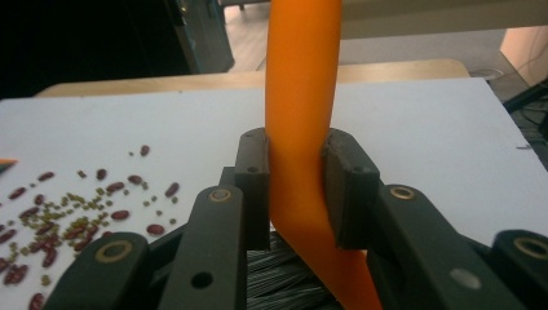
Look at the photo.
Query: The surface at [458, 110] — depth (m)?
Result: 0.286 m
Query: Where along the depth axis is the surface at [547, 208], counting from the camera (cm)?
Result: 18.9 cm
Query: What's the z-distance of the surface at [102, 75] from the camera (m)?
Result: 1.283 m
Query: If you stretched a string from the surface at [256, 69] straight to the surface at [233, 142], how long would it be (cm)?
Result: 193.4 cm
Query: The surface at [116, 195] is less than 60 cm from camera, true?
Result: yep
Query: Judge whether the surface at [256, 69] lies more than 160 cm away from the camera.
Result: yep
